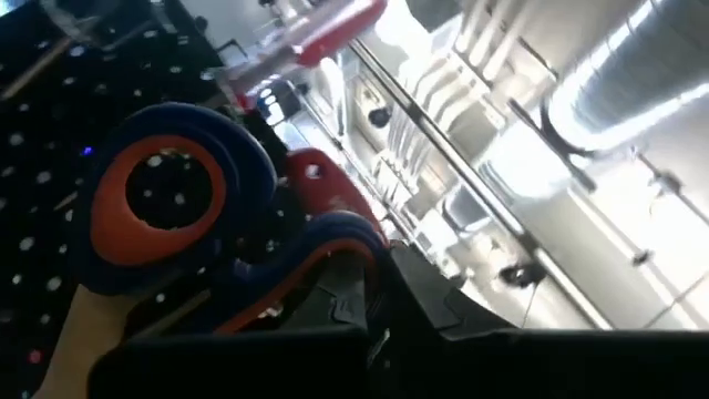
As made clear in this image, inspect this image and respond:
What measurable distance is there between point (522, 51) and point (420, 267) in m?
2.985

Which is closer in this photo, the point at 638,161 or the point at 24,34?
the point at 24,34

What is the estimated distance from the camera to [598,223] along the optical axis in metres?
2.762

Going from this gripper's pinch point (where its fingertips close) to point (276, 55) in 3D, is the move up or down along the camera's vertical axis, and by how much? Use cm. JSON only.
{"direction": "up", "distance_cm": 8.6}

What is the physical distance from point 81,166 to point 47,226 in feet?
0.113

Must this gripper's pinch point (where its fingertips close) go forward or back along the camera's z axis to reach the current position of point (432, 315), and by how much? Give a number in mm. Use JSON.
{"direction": "back", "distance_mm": 45}

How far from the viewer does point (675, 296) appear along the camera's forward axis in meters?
2.542

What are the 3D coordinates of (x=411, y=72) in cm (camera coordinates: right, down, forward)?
(50.5, -109.9, 315.1)

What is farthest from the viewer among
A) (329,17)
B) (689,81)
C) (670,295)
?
(670,295)

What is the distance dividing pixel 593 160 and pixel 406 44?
1.660 m

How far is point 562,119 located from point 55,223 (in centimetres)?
234.4

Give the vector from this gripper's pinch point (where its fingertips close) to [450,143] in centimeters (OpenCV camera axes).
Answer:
(79.5, -47.5, 290.0)

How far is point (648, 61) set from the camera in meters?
1.493

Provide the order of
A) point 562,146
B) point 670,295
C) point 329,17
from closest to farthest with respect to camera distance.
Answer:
point 329,17
point 562,146
point 670,295

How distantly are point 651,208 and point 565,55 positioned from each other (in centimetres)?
118.2

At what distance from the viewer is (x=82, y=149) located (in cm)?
18.9

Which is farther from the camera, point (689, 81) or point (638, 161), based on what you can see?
point (638, 161)

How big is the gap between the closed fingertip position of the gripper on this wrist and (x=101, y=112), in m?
0.181

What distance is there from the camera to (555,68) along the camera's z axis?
2.454 m

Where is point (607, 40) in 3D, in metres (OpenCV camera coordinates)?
(1.188, -0.738, 1.667)

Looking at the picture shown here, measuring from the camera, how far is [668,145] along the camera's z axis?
213.7cm

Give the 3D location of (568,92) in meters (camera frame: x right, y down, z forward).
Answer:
(1.171, -0.575, 1.945)

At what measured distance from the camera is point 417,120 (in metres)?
3.137

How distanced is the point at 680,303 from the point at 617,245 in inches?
20.68

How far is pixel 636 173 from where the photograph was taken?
2378 millimetres

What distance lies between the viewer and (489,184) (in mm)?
2951

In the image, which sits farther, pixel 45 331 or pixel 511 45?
pixel 511 45
